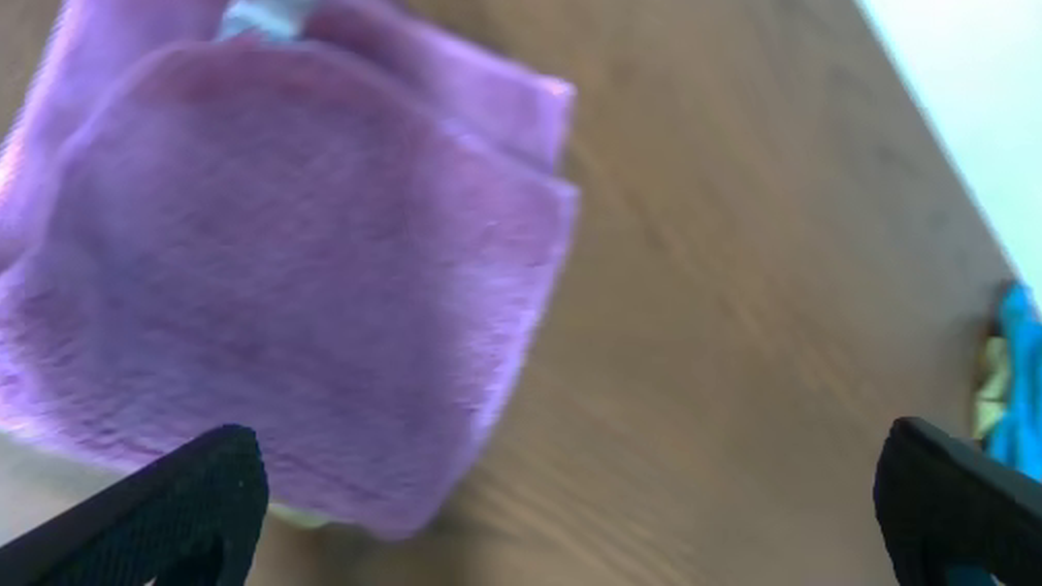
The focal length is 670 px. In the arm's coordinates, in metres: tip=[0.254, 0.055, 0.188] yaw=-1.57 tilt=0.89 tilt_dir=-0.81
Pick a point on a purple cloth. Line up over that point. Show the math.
Purple cloth: pixel (285, 298)
Going straight down, the gripper lands at: (241, 363)
Offset right in the image ≈ 0.011 m
Offset up in the image ≈ 0.019 m
Image right, in the arm's axes = (cos(yaw), sin(yaw)) = (cos(-1.57), sin(-1.57)) = (0.001, -1.000)
Image up, in the arm's axes = (-sin(yaw), cos(yaw)) = (1.000, 0.001)
Move = offset right × image right + offset up × image up = 0.011 × (0.001, -1.000) + 0.019 × (1.000, 0.001) = (0.019, -0.011) m
Target = tip + move = (0.254, 0.055) + (0.019, -0.011) = (0.273, 0.044) m
Length of the move = √(0.019² + (-0.011)²) = 0.022 m
Lined up to begin with (within 0.02 m)? 0.022 ≥ 0.02, so no
